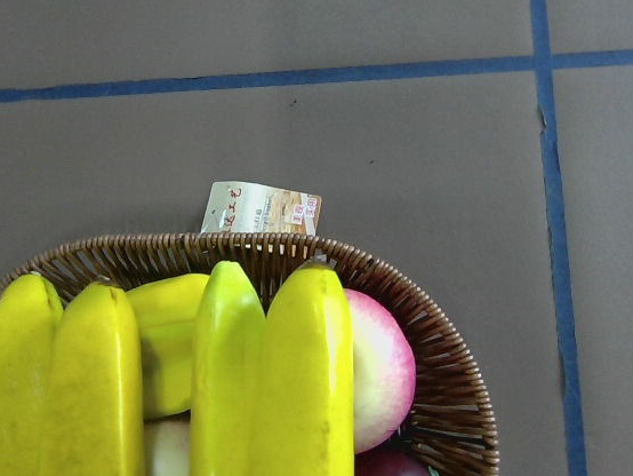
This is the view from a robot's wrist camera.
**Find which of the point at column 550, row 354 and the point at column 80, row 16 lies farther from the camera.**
point at column 80, row 16

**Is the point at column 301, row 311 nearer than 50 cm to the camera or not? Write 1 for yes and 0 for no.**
1

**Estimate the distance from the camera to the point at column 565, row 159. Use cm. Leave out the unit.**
32.6

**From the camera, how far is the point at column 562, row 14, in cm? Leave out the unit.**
33.8

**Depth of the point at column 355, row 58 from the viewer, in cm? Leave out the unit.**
34.6

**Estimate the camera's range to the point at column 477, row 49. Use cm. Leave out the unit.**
34.0

